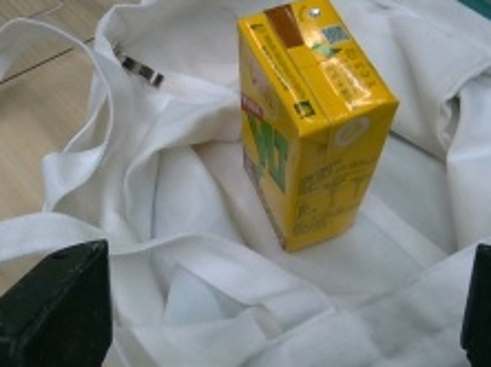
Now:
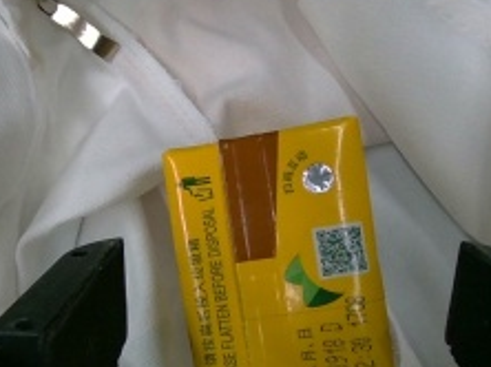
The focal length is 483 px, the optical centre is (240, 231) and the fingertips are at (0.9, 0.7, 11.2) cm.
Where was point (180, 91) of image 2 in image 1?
[212, 83]
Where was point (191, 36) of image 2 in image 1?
[207, 67]
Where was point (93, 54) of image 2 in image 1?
[149, 85]
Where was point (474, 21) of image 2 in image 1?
[371, 23]
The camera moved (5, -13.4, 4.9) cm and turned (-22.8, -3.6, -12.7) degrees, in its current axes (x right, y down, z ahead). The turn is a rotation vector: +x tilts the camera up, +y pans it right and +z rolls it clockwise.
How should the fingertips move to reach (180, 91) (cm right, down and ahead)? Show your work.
In image 1: (212, 83)
Lens distortion: small
Corrected for the turn = (212, 83) rotated by (22.8, 3.6, 12.7) degrees = (306, -170)
Shift in y = -170 − 91 = -261 px
Pixels from centre = -170 − 231 = -401 px
Depth = (focal length × move down − pixels from centre × move ahead) / shift = (483 × (-13.4) − (-401) × 4.9) / (-261) = (-6472.2 − (-1964.9)) / (-261) = -4507.3 / (-261) = 17.3 cm
Right of the camera = (x − centre x) × depth / focal length = (180 − 240) × 17.3 / 483 = -2.1 cm
Down from the camera = (y − centre y) × depth / focal length = (91 − 231) × 17.3 / 483 = -5.0 cm
From the fingertips = (right, down, depth) − fingertips = (-2.1, -5.0, 17.3) − (0.9, 0.7, 11.2) = (-3.0, -5.7, 6.1) cm
Between the fingers? no
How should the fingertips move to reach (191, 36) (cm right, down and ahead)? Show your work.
In image 1: (207, 67)
Lens distortion: small
Corrected for the turn = (207, 67) rotated by (22.8, 3.6, 12.7) degrees = (305, -196)
Shift in y = -196 − 36 = -232 px
Pixels from centre = -196 − 231 = -427 px
Depth = (focal length × move down − pixels from centre × move ahead) / shift = (483 × (-13.4) − (-427) × 4.9) / (-232) = (-6472.2 − (-2092.3)) / (-232) = -4379.9 / (-232) = 18.9 cm
Right of the camera = (x − centre x) × depth / focal length = (191 − 240) × 18.9 / 483 = -1.9 cm
Down from the camera = (y − centre y) × depth / focal length = (36 − 231) × 18.9 / 483 = -7.6 cm
From the fingertips = (right, down, depth) − fingertips = (-1.9, -7.6, 18.9) − (0.9, 0.7, 11.2) = (-2.8, -8.3, 7.7) cm
Between the fingers? no
